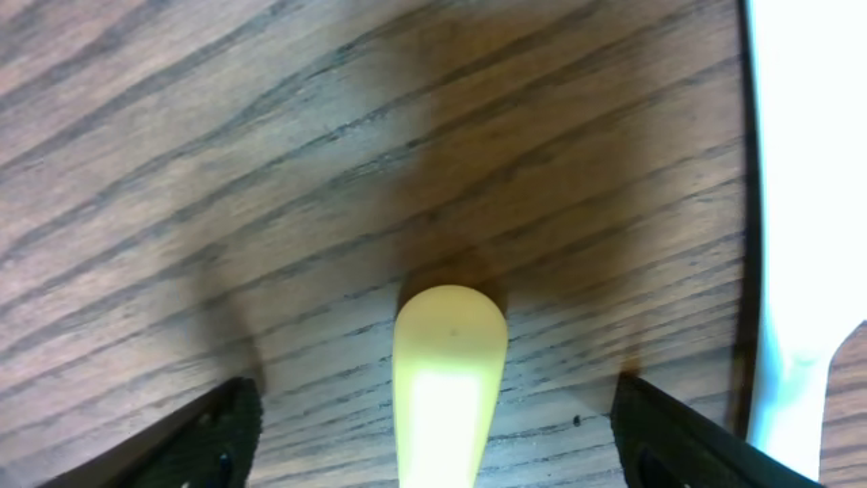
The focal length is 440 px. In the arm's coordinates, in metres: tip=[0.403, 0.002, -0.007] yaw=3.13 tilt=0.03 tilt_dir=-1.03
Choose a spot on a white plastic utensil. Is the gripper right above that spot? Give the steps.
White plastic utensil: at (799, 204)
Going straight down, the gripper lands at: (428, 403)
Error right in the picture ≈ 0.064 m
Error up in the picture ≈ 0.046 m
Picture right, in the arm's axes = (cos(yaw), sin(yaw)) = (cos(3.13), sin(3.13)) = (-1.000, 0.012)
Picture up, in the arm's axes = (-sin(yaw), cos(yaw)) = (-0.012, -1.000)
Move = error right * picture right + error up * picture up = 0.064 * (-1.000, 0.012) + 0.046 * (-0.012, -1.000) = (-0.065, -0.045) m
Goal = tip + move = (0.403, 0.002) + (-0.065, -0.045) = (0.338, -0.043) m
Distance to move = sqrt((-0.065)^2 + (-0.045)^2) = 0.079 m
Lined up (within 0.02 m)? 0.079 >= 0.02, so no
